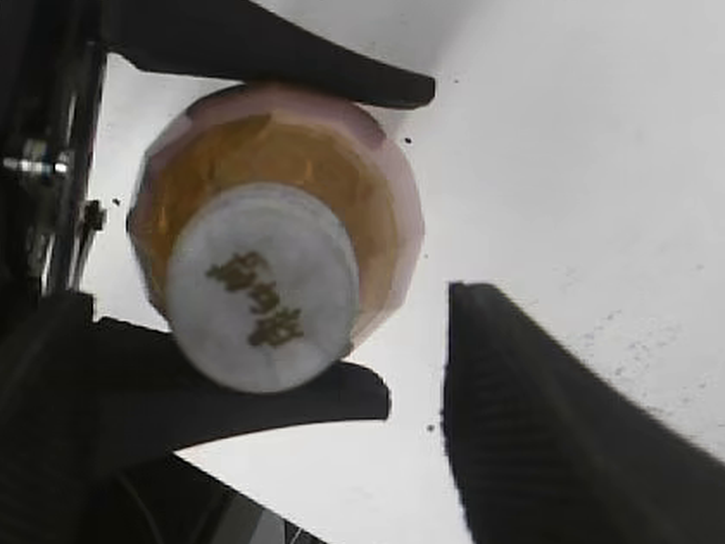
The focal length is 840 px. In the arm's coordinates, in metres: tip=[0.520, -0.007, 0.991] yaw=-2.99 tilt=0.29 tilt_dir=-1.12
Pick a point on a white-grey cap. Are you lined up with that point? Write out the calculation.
White-grey cap: pixel (263, 285)
Going straight down, the gripper lands at: (272, 351)
Error right in the image: about -0.002 m
Error up in the image: about 0.009 m
Image right, in the arm's axes = (cos(yaw), sin(yaw)) = (cos(-2.99), sin(-2.99)) = (-0.989, -0.151)
Image up, in the arm's axes = (-sin(yaw), cos(yaw)) = (0.151, -0.989)
Move = error right * image right + error up * image up = -0.002 * (-0.989, -0.151) + 0.009 * (0.151, -0.989) = (0.003, -0.009) m
Target = tip + move = (0.520, -0.007) + (0.003, -0.009) = (0.523, -0.016) m
Distance to move = sqrt(0.003^2 + (-0.009)^2) = 0.009 m
Lined up (within 0.02 m)? 0.009 < 0.02, so yes
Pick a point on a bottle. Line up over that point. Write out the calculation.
Bottle: pixel (273, 223)
Going straight down, the gripper lands at: (272, 351)
Error right in the image: about 0.000 m
Error up in the image: about 0.018 m
Image right, in the arm's axes = (cos(yaw), sin(yaw)) = (cos(-2.99), sin(-2.99)) = (-0.989, -0.151)
Image up, in the arm's axes = (-sin(yaw), cos(yaw)) = (0.151, -0.989)
Move = error right * image right + error up * image up = 0.000 * (-0.989, -0.151) + 0.018 * (0.151, -0.989) = (0.003, -0.018) m
Target = tip + move = (0.520, -0.007) + (0.003, -0.018) = (0.523, -0.025) m
Distance to move = sqrt(0.003^2 + (-0.018)^2) = 0.018 m
Already lined up (within 0.02 m)? 0.018 < 0.02, so yes
